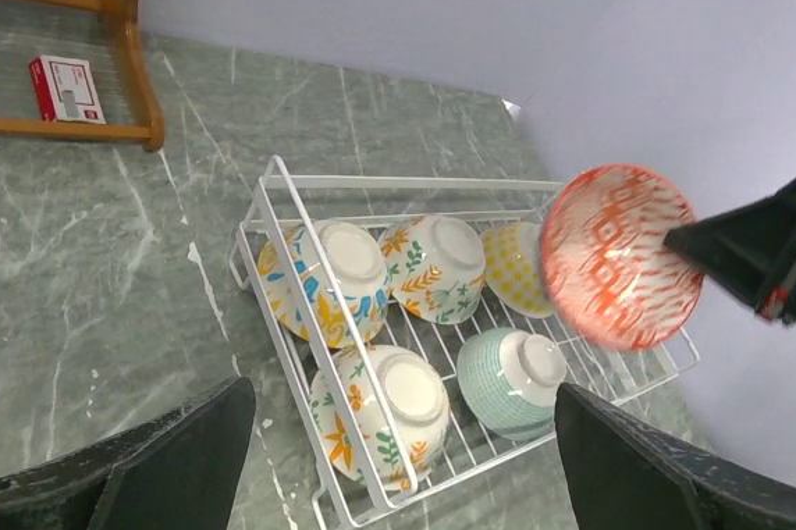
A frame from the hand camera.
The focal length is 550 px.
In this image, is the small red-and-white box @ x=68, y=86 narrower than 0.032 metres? nope
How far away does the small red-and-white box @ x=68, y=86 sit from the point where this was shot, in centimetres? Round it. 46 centimetres
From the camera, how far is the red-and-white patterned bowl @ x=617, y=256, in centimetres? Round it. 35 centimetres
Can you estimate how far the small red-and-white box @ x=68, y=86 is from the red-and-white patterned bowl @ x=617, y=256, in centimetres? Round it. 47 centimetres
